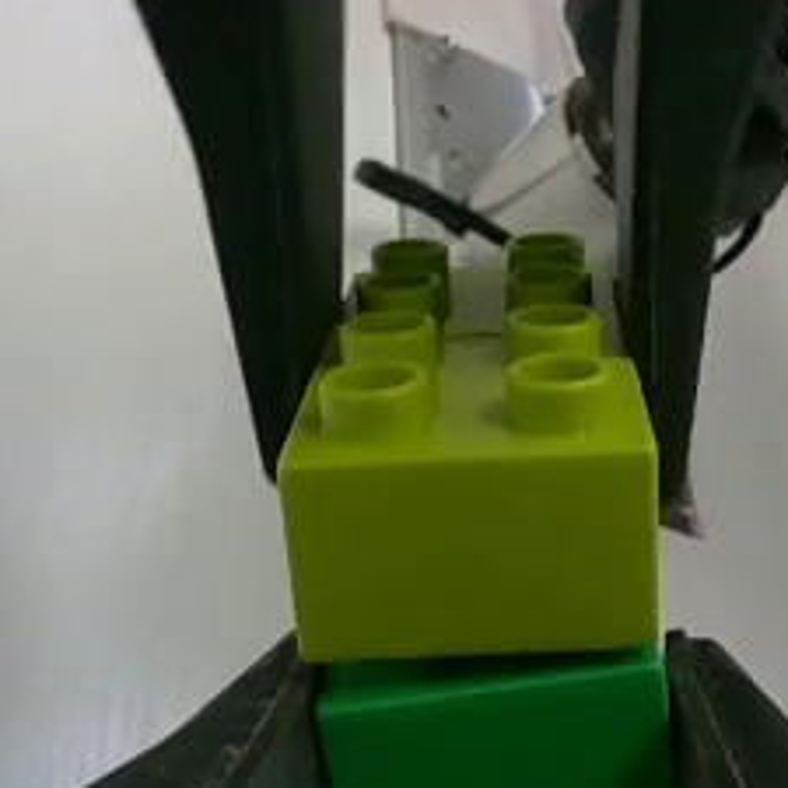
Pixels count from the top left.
The distance from the camera to the green brick at pixel (467, 761) is thirteen centimetres.
The physical width of the lime brick at pixel (467, 471) comes out to three centimetres.
Seen from the camera, the lime brick at pixel (467, 471) lies at a depth of twelve centimetres.
